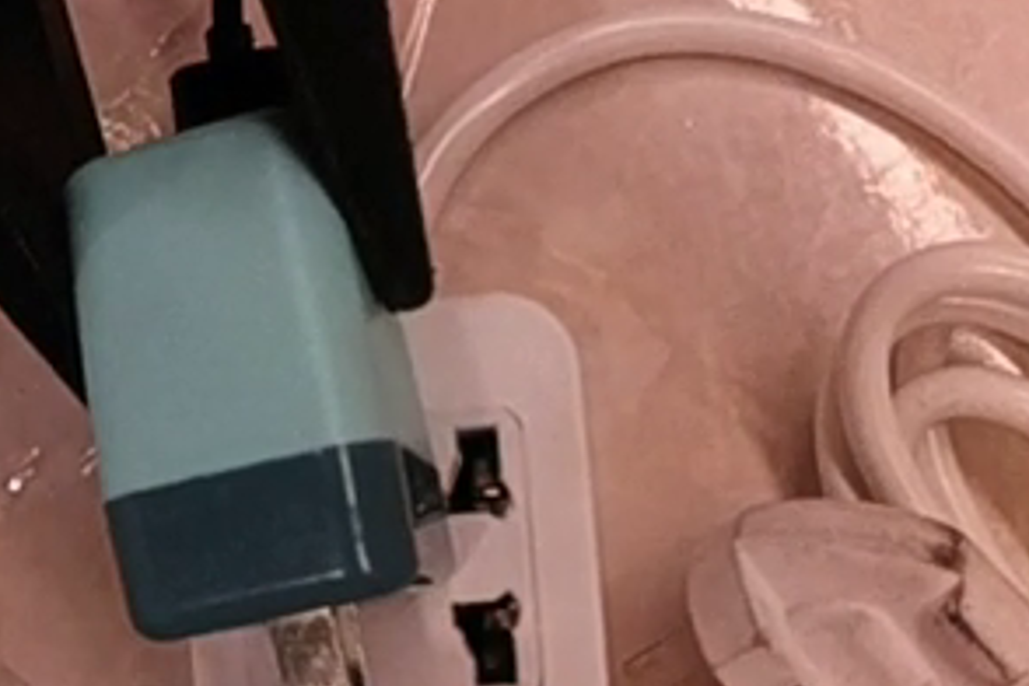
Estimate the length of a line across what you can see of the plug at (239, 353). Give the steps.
Actual size ≈ 4.4 cm
Endpoints: (187, 130), (300, 614)
Size in the image = √((300 − 187)² + (614 − 130)²) = 497 px
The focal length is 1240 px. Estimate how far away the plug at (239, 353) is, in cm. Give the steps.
Distance from the camera = focal length × actual size / size in the image = 1240 × 4.4 / 497 = 11.0 cm
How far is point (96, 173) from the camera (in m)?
0.109
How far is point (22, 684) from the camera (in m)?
0.180
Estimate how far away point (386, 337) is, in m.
0.115
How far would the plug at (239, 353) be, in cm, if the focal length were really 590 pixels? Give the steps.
Distance from the camera = focal length × actual size / size in the image = 590 × 4.4 / 497 = 5.2 cm
